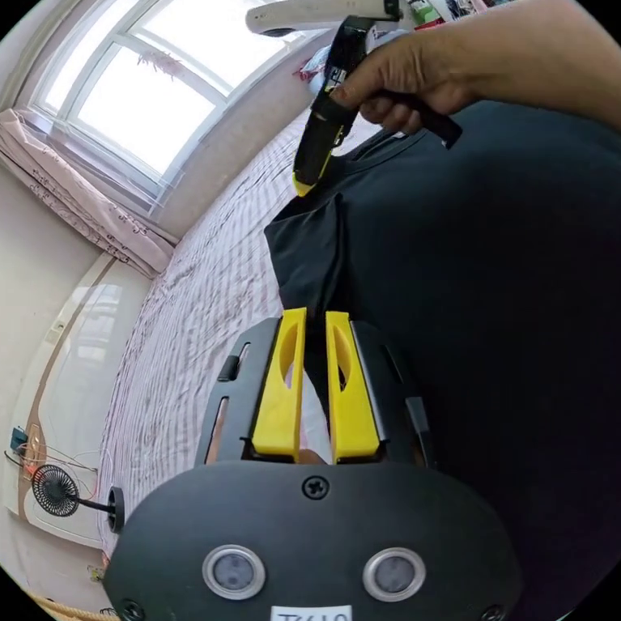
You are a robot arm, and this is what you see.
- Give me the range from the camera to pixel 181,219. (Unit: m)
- Roughly 2.041m
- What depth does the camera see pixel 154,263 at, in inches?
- Roughly 77.8in
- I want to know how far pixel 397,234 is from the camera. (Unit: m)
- Roughly 0.243m
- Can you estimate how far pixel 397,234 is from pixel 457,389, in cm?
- Roughly 17.9cm
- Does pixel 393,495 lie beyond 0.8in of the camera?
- Yep
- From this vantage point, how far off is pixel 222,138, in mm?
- Roughly 1608mm
